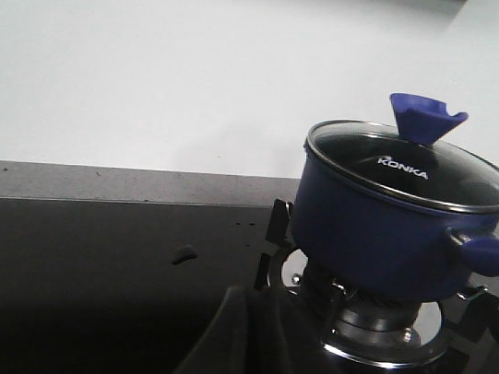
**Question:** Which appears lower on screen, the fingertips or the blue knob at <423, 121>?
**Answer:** the fingertips

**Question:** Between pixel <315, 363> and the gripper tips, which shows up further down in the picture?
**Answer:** pixel <315, 363>

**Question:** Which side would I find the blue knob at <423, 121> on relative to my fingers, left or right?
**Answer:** right

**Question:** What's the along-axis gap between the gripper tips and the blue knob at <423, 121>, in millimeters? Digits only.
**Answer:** 230

